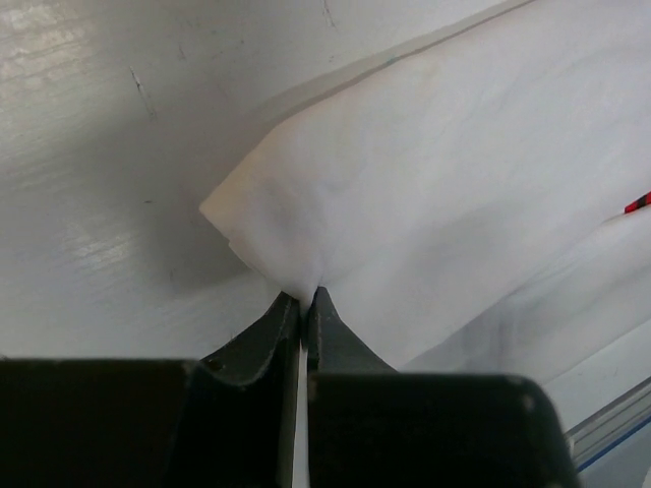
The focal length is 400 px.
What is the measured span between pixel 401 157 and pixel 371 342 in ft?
0.30

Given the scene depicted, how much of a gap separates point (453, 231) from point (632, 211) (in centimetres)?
13.6

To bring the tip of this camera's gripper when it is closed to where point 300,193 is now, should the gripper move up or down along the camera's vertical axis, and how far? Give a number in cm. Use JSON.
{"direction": "up", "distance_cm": 3.8}

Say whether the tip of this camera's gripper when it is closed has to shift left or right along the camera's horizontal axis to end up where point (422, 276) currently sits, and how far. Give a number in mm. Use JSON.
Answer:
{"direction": "right", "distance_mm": 54}

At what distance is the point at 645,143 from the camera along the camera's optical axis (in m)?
0.21

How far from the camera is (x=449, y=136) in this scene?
16.4cm

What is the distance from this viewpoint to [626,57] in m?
0.18

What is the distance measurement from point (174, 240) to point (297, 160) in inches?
2.10

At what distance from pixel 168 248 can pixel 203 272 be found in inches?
0.67

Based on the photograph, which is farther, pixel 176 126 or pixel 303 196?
pixel 303 196

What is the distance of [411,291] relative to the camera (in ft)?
0.64

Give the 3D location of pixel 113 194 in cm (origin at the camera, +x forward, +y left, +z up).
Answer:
(13.0, 6.9, 1.7)

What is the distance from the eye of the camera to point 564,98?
0.18 m

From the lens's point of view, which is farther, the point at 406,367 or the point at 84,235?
the point at 406,367

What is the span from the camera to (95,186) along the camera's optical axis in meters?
0.13

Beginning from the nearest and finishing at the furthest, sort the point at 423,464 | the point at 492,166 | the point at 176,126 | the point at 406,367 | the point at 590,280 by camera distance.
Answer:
the point at 423,464, the point at 176,126, the point at 492,166, the point at 406,367, the point at 590,280

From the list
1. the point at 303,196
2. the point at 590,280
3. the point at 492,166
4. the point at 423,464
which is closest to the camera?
the point at 423,464

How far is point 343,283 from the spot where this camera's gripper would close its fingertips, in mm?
33

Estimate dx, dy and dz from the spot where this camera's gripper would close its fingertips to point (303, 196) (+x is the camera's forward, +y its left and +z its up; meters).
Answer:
(0.002, 0.002, 0.037)

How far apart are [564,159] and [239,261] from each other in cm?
16.4

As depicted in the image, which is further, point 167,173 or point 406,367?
point 406,367

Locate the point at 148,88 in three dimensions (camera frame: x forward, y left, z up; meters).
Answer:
(0.120, 0.054, 0.048)

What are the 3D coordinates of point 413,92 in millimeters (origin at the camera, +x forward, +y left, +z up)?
(149, -34, 58)

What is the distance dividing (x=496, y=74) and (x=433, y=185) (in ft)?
0.16

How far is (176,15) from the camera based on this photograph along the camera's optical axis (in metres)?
0.12

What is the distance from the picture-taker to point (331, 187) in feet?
0.50

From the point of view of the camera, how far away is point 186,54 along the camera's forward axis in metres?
0.12
